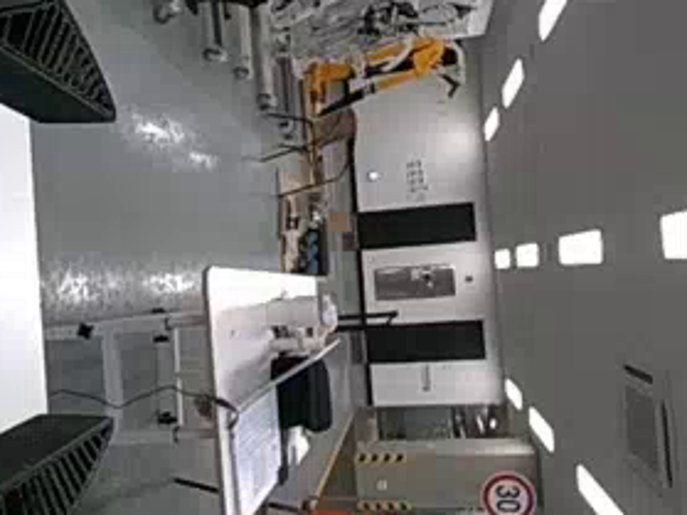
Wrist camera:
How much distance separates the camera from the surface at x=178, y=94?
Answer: Estimated at 278.0 cm.
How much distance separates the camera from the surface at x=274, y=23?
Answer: Estimated at 445.7 cm.
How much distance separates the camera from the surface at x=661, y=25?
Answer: Estimated at 343.7 cm.
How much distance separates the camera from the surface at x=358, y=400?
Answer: Estimated at 860.2 cm.
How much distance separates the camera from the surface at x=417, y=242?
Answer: Estimated at 852.7 cm.
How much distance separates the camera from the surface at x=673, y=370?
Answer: Estimated at 355.1 cm.
